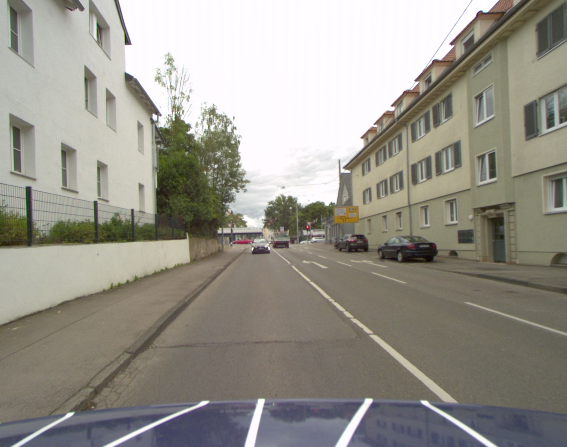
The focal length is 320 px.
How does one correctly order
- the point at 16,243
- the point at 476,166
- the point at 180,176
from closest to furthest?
the point at 16,243, the point at 476,166, the point at 180,176

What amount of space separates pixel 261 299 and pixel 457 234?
13.7 metres

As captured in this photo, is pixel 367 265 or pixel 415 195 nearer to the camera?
pixel 367 265

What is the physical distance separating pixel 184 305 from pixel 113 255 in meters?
3.40

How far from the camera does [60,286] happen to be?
6496 mm

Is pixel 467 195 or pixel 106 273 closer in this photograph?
pixel 106 273

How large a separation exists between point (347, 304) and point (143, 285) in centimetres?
660

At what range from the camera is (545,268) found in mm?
12674

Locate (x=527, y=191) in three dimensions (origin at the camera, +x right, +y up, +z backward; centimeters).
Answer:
(963, 123, -1351)

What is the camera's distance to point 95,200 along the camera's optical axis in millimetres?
10468

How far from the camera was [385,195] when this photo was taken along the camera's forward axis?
27913mm

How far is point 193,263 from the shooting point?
62.5 ft

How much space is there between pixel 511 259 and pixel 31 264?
55.1 ft

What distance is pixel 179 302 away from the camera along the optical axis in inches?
290

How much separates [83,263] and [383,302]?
299 inches

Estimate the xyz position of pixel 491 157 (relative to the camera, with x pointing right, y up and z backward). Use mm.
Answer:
(9278, 2940, -15243)

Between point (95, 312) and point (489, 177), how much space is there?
53.9 ft

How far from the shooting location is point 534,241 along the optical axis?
1314 cm

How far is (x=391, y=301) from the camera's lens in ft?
27.8

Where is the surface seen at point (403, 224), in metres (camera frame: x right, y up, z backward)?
(8.91, -0.17, -24.79)

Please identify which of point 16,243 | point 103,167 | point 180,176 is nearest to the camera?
point 16,243

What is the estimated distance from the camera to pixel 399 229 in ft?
84.1

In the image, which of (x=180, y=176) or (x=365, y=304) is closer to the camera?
(x=365, y=304)
